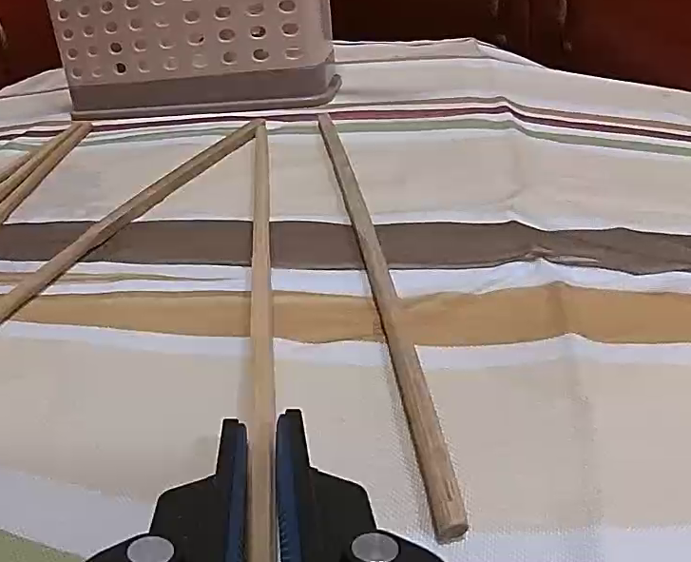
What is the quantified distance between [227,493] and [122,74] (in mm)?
322

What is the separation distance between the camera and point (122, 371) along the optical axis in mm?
153

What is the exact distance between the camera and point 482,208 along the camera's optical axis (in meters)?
0.21

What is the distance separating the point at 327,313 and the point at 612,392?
0.08 metres

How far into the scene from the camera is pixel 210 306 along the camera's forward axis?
0.18m

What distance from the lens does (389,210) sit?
21.7cm

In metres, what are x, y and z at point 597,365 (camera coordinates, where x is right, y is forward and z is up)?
(0.068, 0.145, -0.022)

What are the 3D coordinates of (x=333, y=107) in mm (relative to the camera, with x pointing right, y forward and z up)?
(-5, 324, 99)

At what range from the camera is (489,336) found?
0.16 metres

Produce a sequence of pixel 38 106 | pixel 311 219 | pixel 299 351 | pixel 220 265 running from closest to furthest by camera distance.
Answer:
1. pixel 299 351
2. pixel 220 265
3. pixel 311 219
4. pixel 38 106

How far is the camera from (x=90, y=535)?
10.9cm

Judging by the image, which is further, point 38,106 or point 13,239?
point 38,106

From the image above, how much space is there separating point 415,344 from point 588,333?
5.1 cm

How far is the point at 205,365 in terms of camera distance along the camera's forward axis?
0.15 metres

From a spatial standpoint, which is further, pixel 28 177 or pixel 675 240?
pixel 28 177

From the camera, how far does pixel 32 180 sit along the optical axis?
268 millimetres

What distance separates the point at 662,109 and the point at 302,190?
248mm

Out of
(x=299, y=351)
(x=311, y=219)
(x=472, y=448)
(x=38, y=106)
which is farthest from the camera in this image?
(x=38, y=106)

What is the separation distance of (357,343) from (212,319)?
1.77 inches

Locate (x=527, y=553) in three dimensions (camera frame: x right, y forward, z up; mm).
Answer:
(38, 104, -54)

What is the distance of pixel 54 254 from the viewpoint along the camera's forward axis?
20.9cm

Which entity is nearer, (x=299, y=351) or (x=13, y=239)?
(x=299, y=351)

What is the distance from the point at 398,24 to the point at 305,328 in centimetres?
66.2
